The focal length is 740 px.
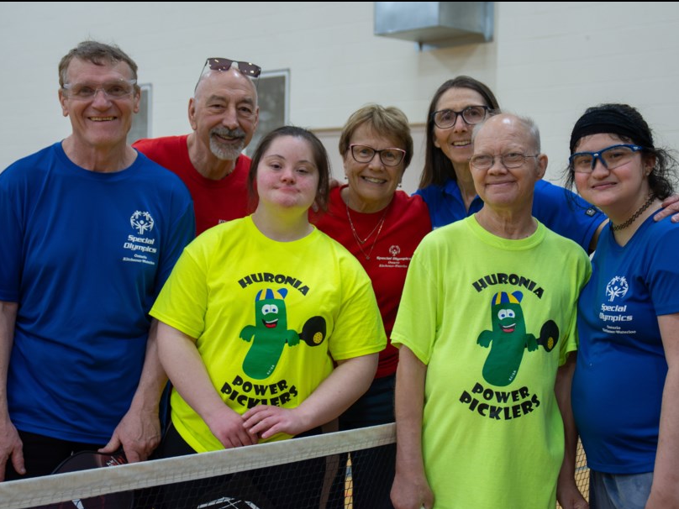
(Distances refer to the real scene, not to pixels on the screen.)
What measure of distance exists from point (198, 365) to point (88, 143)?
33.3 inches

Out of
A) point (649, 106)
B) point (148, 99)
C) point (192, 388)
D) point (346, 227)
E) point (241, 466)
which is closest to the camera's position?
point (241, 466)

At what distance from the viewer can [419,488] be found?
2165 millimetres

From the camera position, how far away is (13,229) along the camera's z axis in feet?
7.86

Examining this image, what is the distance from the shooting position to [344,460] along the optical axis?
7.63 ft

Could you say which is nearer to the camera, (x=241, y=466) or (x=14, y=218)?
(x=241, y=466)

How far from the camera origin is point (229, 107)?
3.06 meters

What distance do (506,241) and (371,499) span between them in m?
0.96

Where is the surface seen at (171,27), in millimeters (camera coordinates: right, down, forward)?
(-2551, -3442, 11184)

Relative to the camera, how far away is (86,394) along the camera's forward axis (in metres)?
2.45

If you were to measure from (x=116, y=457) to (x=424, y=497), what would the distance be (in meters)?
1.01

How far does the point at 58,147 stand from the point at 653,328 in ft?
6.48

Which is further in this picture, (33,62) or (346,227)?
(33,62)

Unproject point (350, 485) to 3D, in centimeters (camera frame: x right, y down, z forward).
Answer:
(4, 78, 249)

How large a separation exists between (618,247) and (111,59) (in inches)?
69.7

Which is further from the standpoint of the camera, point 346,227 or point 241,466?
point 346,227

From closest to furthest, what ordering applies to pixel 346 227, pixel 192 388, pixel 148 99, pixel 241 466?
pixel 241 466 < pixel 192 388 < pixel 346 227 < pixel 148 99

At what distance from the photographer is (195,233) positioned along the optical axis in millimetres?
2699

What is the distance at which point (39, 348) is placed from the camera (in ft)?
8.00

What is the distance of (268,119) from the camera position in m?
10.4

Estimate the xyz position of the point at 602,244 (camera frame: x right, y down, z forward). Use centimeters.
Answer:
(85, -3, 237)

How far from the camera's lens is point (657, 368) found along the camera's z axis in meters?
2.11

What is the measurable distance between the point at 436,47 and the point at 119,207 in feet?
22.1
